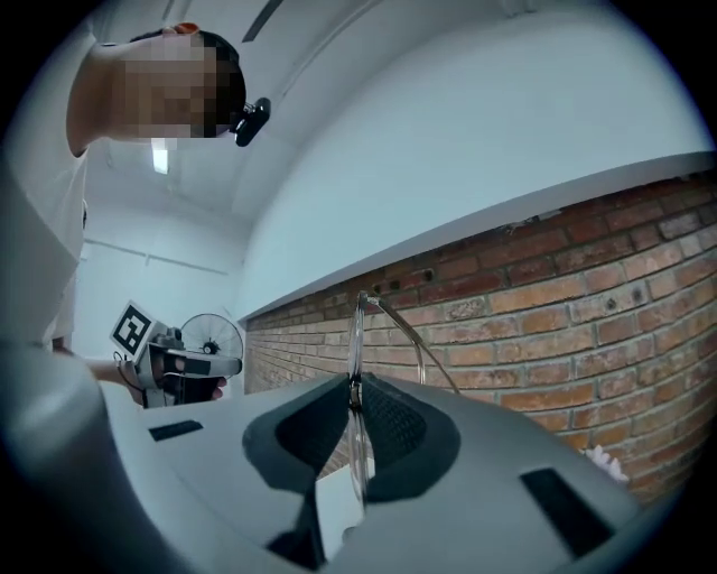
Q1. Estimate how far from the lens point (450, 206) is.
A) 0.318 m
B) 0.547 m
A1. A)

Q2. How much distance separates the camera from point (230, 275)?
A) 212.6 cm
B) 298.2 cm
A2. A)

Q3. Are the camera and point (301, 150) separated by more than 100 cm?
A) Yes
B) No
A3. A)

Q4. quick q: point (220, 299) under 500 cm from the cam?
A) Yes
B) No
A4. A)

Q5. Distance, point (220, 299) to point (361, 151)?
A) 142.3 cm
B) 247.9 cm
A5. B)

